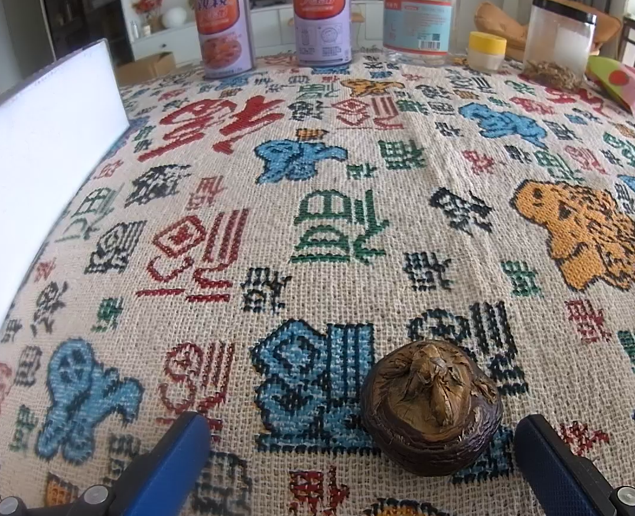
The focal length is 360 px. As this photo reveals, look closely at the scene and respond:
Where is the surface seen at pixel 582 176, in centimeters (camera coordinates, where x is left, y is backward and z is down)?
(-18.0, -20.1, -6.5)

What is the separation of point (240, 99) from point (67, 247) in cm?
20.8

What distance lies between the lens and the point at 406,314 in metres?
0.134

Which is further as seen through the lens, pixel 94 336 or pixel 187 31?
pixel 187 31

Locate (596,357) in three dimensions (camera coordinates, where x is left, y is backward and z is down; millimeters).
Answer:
(-110, -109, 36)

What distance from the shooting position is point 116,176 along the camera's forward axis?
0.808 ft

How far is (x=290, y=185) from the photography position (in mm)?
202

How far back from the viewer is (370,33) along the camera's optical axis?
2.260 metres

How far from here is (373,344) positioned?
0.415 feet

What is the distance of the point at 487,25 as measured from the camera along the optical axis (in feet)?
4.833

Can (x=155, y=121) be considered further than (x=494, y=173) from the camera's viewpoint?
Yes

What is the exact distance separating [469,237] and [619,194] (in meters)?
0.140

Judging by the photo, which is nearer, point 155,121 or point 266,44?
point 155,121

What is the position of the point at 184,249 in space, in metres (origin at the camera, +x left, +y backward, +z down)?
(0.067, -0.174, -0.006)

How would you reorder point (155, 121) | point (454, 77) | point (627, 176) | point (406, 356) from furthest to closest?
point (454, 77) > point (155, 121) > point (627, 176) > point (406, 356)

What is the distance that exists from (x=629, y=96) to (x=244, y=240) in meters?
0.475

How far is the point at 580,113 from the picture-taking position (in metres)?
0.293

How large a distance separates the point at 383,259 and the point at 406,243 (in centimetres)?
1.5

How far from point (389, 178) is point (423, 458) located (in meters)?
0.155

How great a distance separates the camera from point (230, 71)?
384 mm

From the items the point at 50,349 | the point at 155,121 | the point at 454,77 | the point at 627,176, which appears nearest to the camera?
the point at 50,349

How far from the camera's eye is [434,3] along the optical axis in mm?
316

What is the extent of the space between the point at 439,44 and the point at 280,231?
330mm
